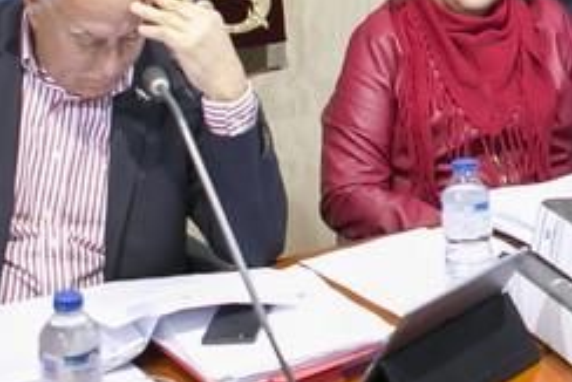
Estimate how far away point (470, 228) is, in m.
1.942
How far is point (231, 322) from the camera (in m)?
1.757
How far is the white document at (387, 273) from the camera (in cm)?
199.9
